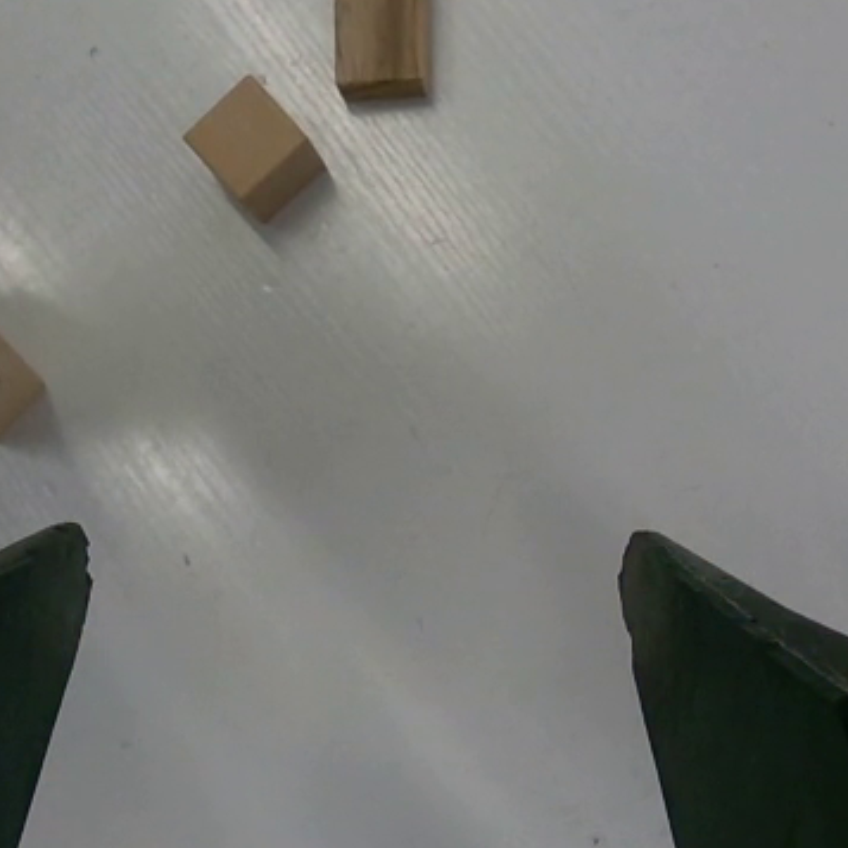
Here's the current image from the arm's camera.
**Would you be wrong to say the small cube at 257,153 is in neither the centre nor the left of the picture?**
yes

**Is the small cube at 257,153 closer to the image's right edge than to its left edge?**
no

